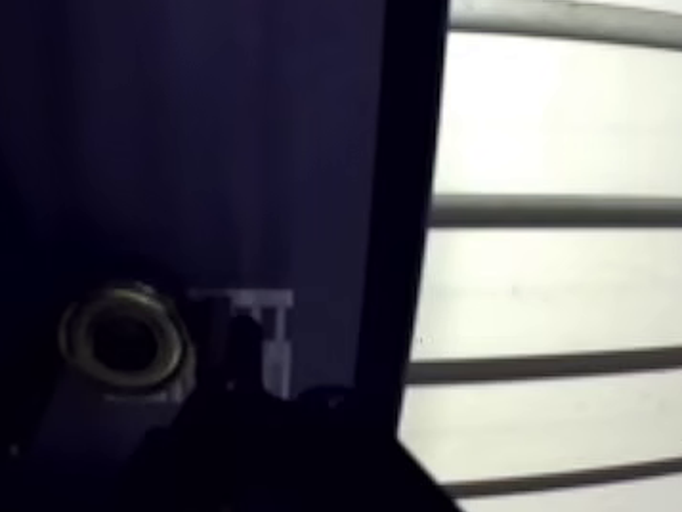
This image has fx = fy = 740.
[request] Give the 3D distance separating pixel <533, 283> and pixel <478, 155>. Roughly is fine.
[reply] They're about 0.04 m apart.
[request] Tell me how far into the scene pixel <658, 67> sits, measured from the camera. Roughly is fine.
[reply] Maybe 0.17 m.
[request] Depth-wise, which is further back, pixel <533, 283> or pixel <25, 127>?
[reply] Pixel <533, 283> is further away.
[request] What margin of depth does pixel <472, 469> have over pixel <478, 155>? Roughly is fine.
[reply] Something like 0.05 m.
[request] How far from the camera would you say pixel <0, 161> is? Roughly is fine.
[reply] Approximately 0.16 m.
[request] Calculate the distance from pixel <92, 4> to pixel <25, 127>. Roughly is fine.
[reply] Roughly 0.03 m.
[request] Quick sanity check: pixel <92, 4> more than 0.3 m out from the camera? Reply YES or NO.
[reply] NO
